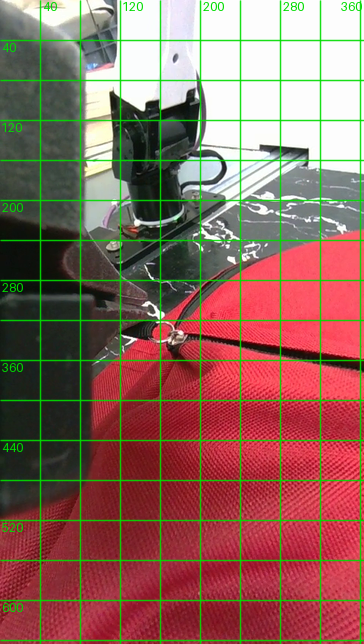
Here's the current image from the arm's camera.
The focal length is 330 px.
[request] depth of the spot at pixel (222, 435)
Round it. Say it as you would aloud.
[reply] twelve centimetres
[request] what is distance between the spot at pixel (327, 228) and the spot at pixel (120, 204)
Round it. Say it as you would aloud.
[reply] twenty-nine centimetres
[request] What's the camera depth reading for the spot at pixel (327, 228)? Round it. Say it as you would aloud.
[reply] thirty-six centimetres
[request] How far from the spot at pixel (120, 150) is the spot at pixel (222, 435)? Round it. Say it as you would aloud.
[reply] thirty-two centimetres
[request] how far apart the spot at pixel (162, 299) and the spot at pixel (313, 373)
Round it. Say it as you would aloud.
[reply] twenty centimetres
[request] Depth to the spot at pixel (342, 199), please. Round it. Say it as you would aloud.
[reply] forty-one centimetres
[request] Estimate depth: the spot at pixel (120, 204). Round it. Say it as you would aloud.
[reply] forty-nine centimetres
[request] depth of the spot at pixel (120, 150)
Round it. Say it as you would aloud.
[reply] thirty-four centimetres
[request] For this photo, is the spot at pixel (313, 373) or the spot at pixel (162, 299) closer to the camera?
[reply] the spot at pixel (313, 373)
